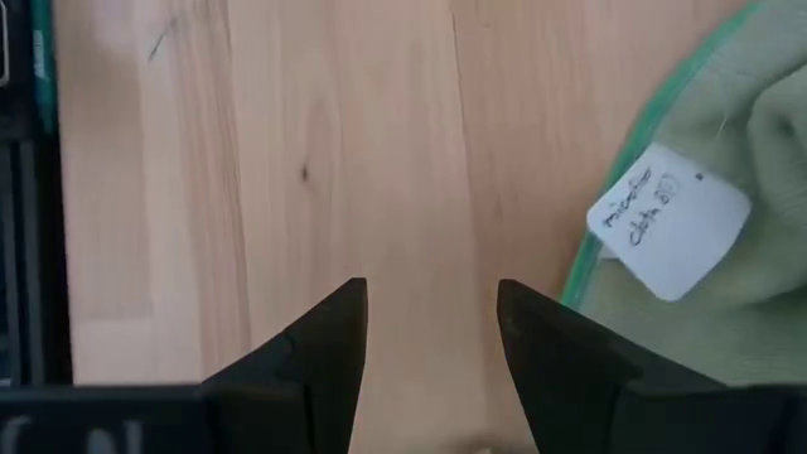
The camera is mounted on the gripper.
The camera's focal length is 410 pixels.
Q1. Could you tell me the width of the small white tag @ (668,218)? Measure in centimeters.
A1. about 3.8 centimeters

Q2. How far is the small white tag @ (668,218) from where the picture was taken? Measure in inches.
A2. about 5.0 inches

